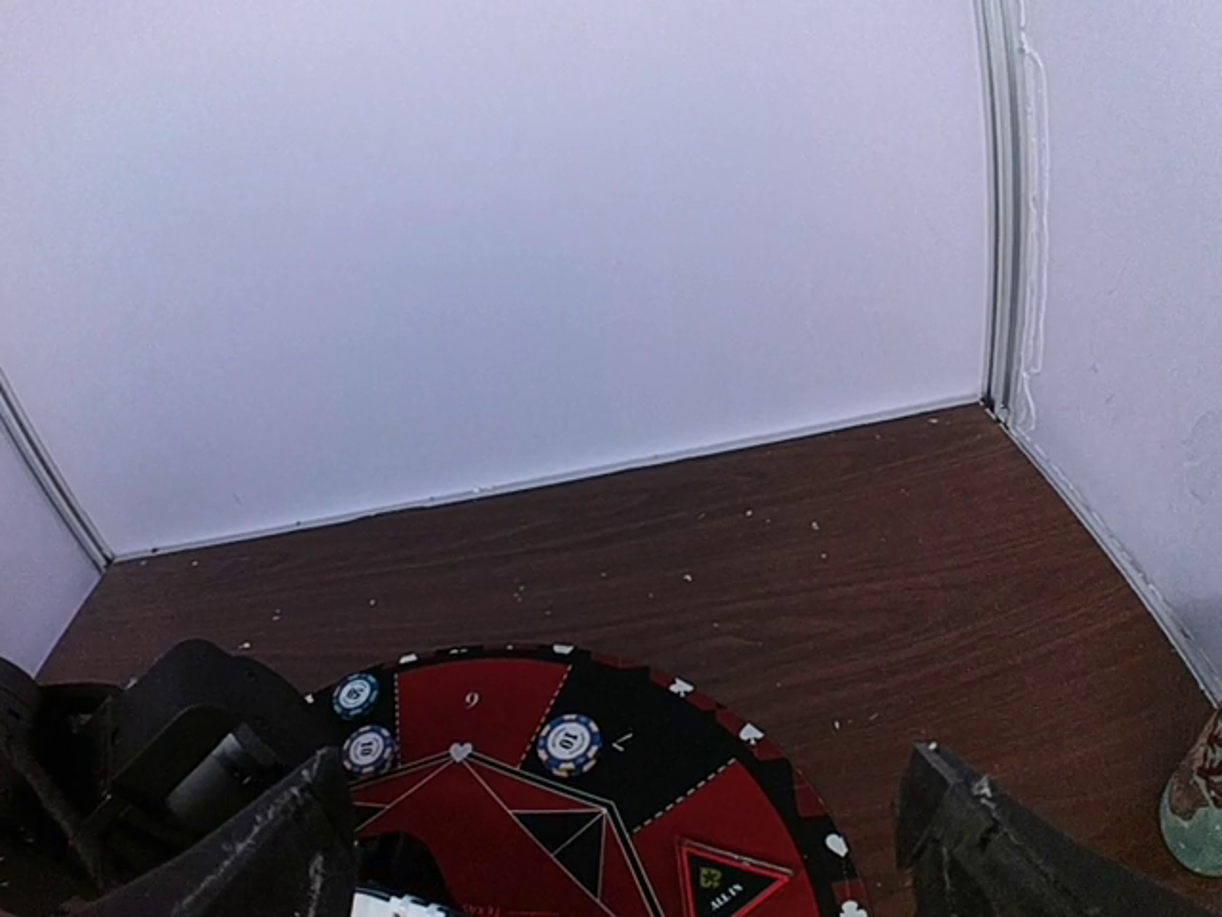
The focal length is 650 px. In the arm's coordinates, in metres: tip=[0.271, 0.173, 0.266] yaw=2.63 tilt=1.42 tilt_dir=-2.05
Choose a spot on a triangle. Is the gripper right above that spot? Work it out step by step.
Triangle: pixel (722, 883)
Where the gripper would land: below the picture
Error right in the picture ≈ -0.009 m
Error up in the picture ≈ 0.071 m
Picture right, in the arm's axes = (cos(yaw), sin(yaw)) = (cos(2.63), sin(2.63)) = (-0.872, 0.490)
Picture up, in the arm's axes = (-sin(yaw), cos(yaw)) = (-0.490, -0.872)
Move = error right × picture right + error up × picture up = -0.009 × (-0.872, 0.490) + 0.071 × (-0.490, -0.872) = (-0.027, -0.066) m
Target = tip + move = (0.271, 0.173) + (-0.027, -0.066) = (0.244, 0.107) m
Distance to move = √((-0.027)² + (-0.066)²) = 0.071 m
Lined up (within 0.02 m)? 0.071 ≥ 0.02, so no
